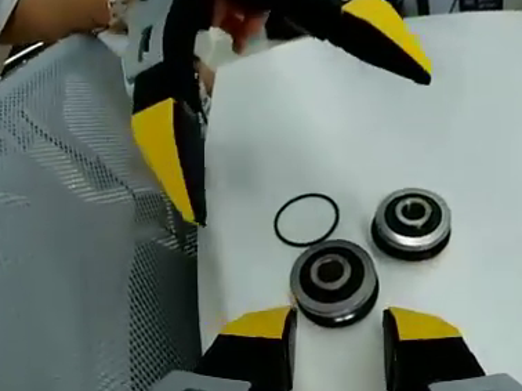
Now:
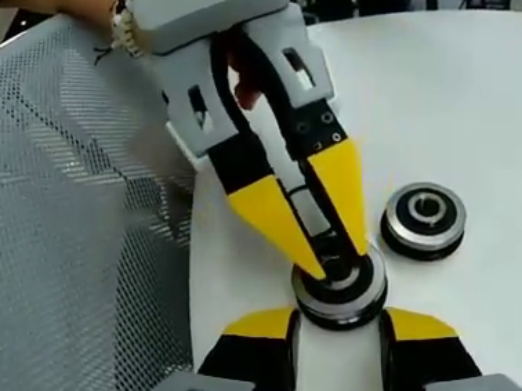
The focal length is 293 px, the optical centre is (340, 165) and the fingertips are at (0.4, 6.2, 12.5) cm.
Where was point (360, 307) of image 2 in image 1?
[353, 304]
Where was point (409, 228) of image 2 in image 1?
[397, 231]
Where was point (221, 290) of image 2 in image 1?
[226, 294]
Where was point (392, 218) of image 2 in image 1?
[382, 223]
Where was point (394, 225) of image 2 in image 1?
[383, 229]
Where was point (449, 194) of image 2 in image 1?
[434, 197]
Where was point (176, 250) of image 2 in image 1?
[184, 262]
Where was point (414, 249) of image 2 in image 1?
[403, 250]
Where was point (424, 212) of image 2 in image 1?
[411, 215]
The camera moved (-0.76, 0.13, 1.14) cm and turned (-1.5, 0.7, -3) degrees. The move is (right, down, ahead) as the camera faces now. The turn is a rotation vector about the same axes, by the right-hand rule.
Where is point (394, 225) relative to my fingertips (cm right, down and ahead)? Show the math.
Same point in image 1: (383, 229)
Lens distortion: small
Without the rotation = (383, 229) rotated by (1.5, -0.7, 3) degrees = (376, 223)
Shift in x = 376 - 394 = -18 px
Pixels from centre = 376 - 340 = 36 px
Depth = (focal length · move right - pixels from centre · move ahead) / shift = (293 · (-0.76) - 36 · 1.14) / (-18) = (-222.68 - 41.04) / (-18) = -263.72 / (-18) = 14.7 cm
Right of the camera = (x - centre x) · depth / focal length = (394 - 340) · 14.7 / 293 = 2.7 cm
Down from the camera = (y - centre y) · depth / focal length = (225 - 165) · 14.7 / 293 = 3.0 cm
Offset = (right, down, depth) - fingertips = (2.7, 3.0, 14.7) - (0.4, 6.2, 12.5) = (2.3, -3.2, 2.2) cm
Between the fingers? no
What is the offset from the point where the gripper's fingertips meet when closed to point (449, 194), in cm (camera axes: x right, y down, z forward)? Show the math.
Same point in image 1: (434, 197)
Lens distortion: too large to triangulate
Depth ≈ 14.8 cm
Right of the camera ≈ 5.8 cm
Down from the camera ≈ 1.5 cm
Offset = (right, down, depth) - fingertips = (5.8, 1.5, 14.8) - (0.4, 6.2, 12.5) = (5.4, -4.7, 2.3) cm
Between the fingers? no
